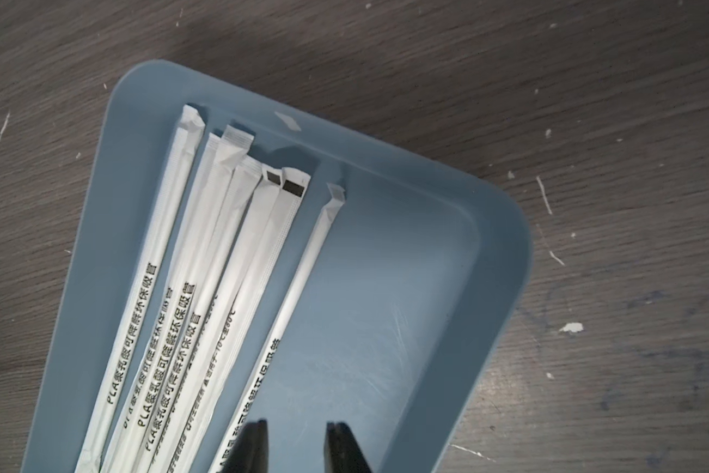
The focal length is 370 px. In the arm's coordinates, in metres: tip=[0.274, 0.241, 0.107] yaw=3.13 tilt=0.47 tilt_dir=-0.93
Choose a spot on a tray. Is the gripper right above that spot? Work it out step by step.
Tray: pixel (421, 270)
Going straight down, the gripper lands at: (364, 322)
Error right in the image ≈ 0.026 m
Error up in the image ≈ 0.026 m
Image right, in the arm's axes = (cos(yaw), sin(yaw)) = (cos(3.13), sin(3.13)) = (-1.000, 0.012)
Image up, in the arm's axes = (-sin(yaw), cos(yaw)) = (-0.012, -1.000)
Move = error right · image right + error up · image up = 0.026 · (-1.000, 0.012) + 0.026 · (-0.012, -1.000) = (-0.026, -0.026) m
New position = tip + move = (0.274, 0.241) + (-0.026, -0.026) = (0.248, 0.215) m
Distance to move = √((-0.026)² + (-0.026)²) = 0.037 m
Lined up (within 0.02 m)? 0.037 ≥ 0.02, so no
